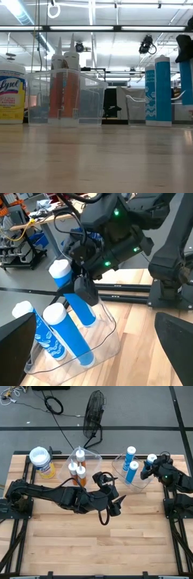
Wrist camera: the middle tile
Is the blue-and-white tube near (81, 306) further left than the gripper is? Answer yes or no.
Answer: Yes.
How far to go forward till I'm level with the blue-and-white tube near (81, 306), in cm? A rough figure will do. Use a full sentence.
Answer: The approach depth from the fingertips to the blue-and-white tube near (81, 306) is about 31 centimeters.
